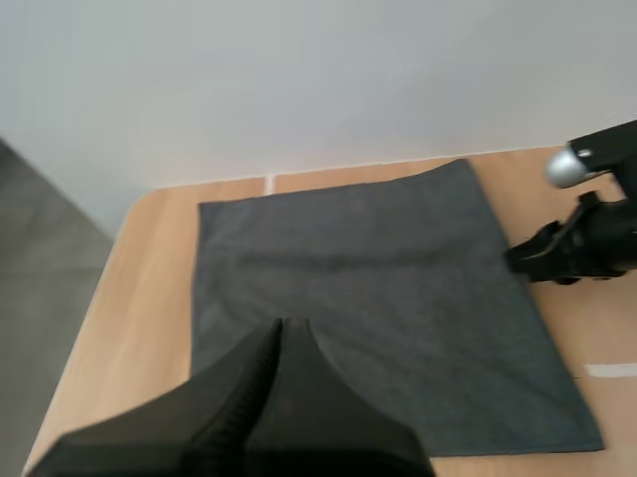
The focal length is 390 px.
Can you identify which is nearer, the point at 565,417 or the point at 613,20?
the point at 565,417

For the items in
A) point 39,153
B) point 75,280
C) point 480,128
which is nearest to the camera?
point 480,128

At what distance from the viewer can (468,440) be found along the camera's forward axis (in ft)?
1.070

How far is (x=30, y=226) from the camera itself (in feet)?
5.140

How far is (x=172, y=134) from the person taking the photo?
21.30 inches

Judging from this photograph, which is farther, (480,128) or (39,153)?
(39,153)

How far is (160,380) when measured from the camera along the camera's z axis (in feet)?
1.325

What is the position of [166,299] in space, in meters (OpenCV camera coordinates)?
(-0.189, 0.076, 0.459)

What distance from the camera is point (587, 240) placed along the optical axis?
305 mm

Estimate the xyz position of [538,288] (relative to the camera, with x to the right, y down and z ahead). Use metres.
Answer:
(0.218, 0.054, 0.391)

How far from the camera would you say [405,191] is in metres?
0.489

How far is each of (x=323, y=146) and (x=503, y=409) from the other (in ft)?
1.261

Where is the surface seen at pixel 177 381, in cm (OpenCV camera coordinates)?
(-15.3, 15.1, 39.9)

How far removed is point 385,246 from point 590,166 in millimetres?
219

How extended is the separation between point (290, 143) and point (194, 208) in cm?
16.1

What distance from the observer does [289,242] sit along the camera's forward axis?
1.550ft

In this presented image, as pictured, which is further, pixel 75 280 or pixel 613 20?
pixel 75 280

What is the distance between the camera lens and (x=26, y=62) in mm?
454

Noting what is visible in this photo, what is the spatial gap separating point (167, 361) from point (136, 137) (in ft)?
1.062

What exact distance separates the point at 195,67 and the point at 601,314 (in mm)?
505

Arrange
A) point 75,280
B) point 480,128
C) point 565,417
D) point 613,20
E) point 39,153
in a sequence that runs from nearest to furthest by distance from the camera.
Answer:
point 565,417
point 613,20
point 480,128
point 39,153
point 75,280

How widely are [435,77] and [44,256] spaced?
1593mm

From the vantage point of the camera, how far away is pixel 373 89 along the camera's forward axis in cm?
46.5
